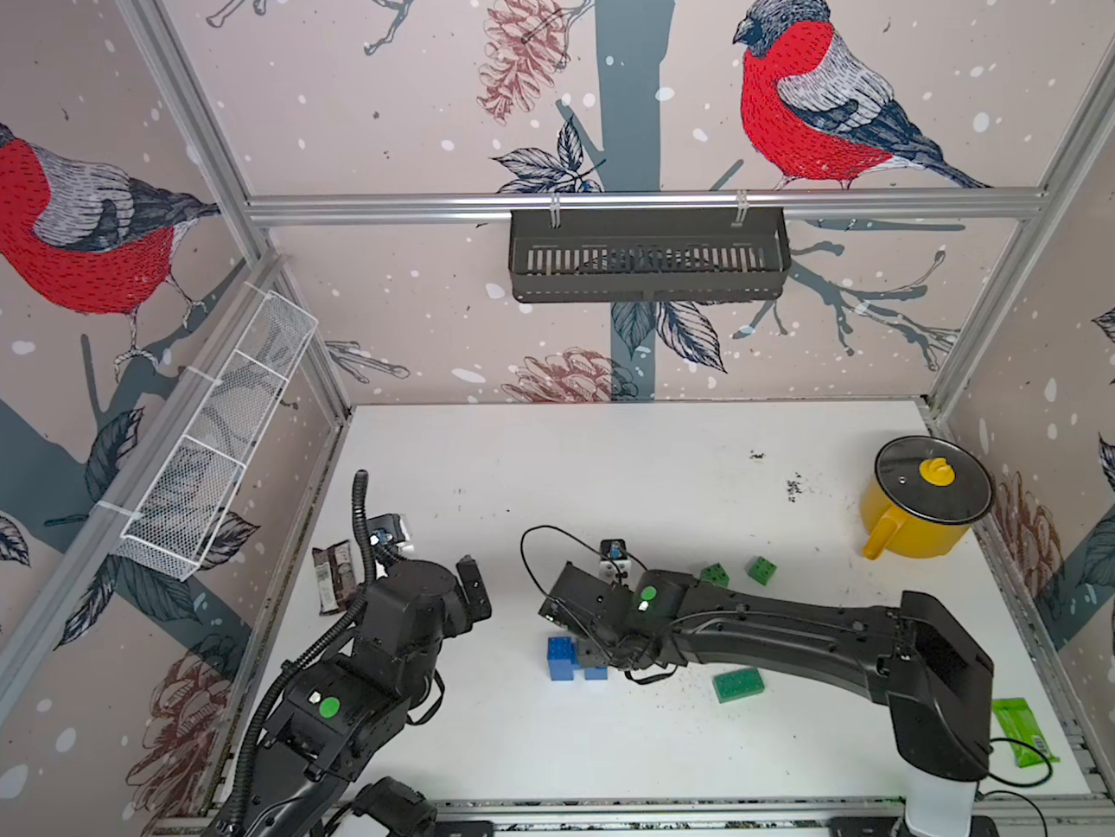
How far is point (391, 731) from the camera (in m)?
0.511
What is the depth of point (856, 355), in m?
1.195
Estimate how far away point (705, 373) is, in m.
1.228
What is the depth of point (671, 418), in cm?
126.2
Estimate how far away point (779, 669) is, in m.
0.524
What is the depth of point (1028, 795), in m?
0.694
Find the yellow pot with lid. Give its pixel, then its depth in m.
(924, 495), 0.948 m
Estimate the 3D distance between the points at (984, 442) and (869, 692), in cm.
83.3
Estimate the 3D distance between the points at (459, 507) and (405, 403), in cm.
30.8
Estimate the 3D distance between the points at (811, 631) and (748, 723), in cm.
41.8
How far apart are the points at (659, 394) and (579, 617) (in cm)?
70.6
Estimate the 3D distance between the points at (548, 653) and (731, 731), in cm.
26.8
